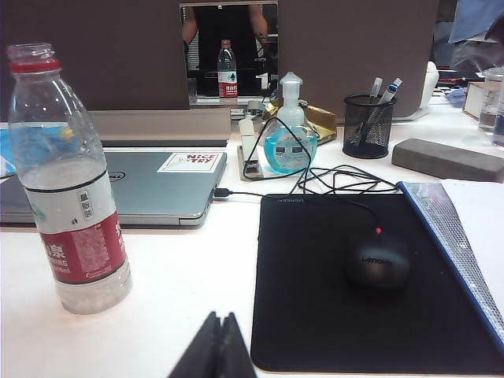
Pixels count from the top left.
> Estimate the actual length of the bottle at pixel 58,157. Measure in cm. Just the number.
22.3
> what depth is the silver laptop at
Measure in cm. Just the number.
50.8
